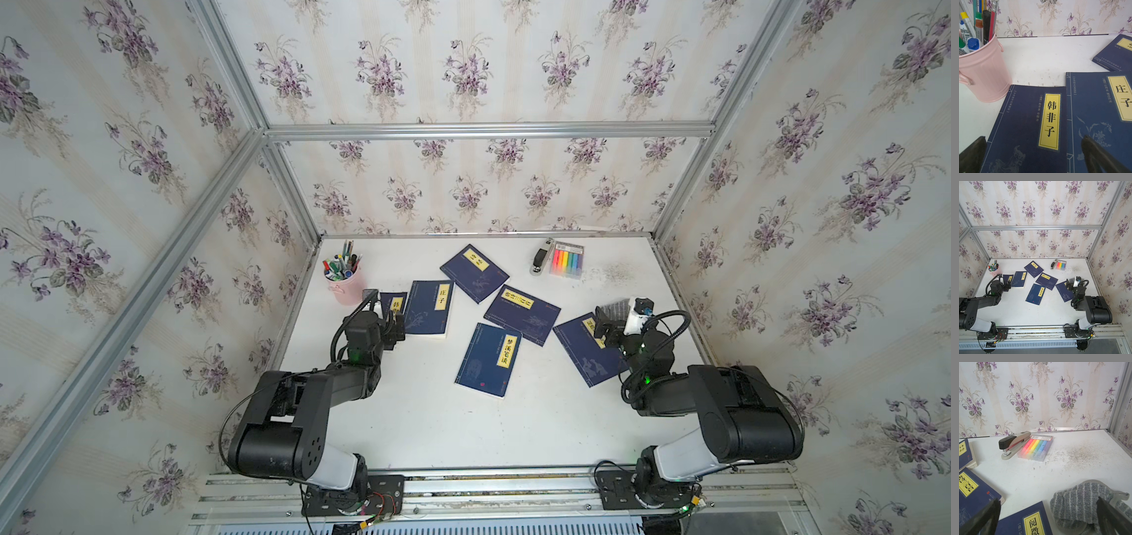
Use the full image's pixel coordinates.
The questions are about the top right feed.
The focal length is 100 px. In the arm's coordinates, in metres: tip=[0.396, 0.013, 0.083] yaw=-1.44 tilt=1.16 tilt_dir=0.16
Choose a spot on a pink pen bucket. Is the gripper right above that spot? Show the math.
Pink pen bucket: pixel (981, 71)
Where the gripper would land: (1038, 152)
Gap right in the picture ≈ -0.090 m
Gap up in the picture ≈ 0.099 m
Picture right, in the arm's axes = (cos(yaw), sin(yaw)) = (cos(-1.44), sin(-1.44)) = (0.130, -0.991)
Picture up, in the arm's axes = (-sin(yaw), cos(yaw)) = (0.991, 0.130)
Move = gap right · picture right + gap up · picture up = -0.090 · (0.130, -0.991) + 0.099 · (0.991, 0.130) = (0.086, 0.102) m
Goal = tip + move = (0.396, 0.013) + (0.086, 0.102) = (0.482, 0.115) m
Length of the move = √(0.086² + 0.102²) = 0.133 m
Lined up (within 0.02 m)? 0.133 ≥ 0.02, so no
